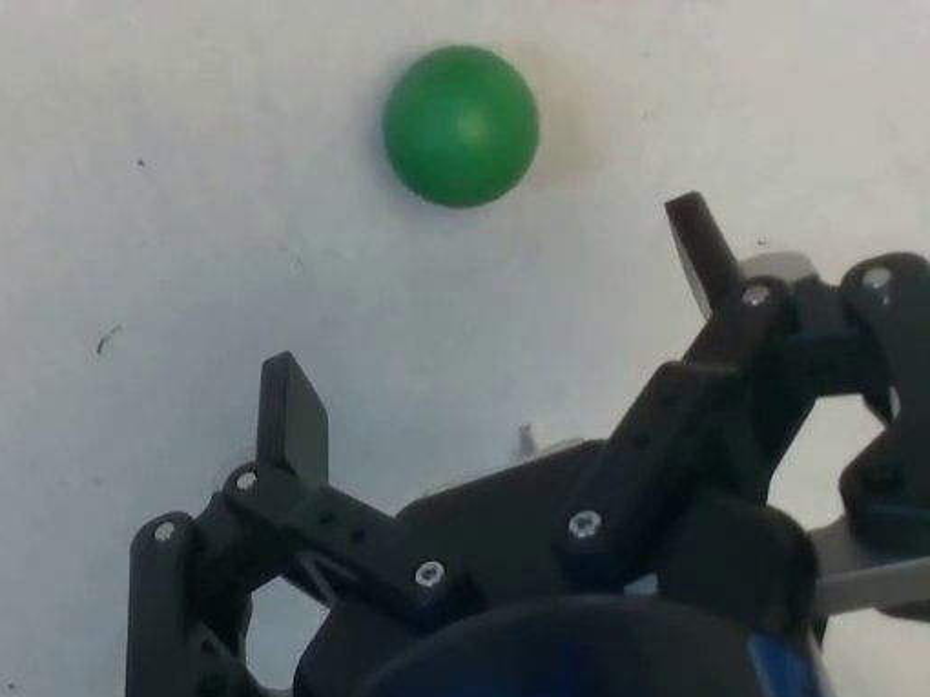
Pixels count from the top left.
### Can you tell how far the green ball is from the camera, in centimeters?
Roughly 30.0 centimetres

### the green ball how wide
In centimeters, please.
Roughly 4.2 centimetres

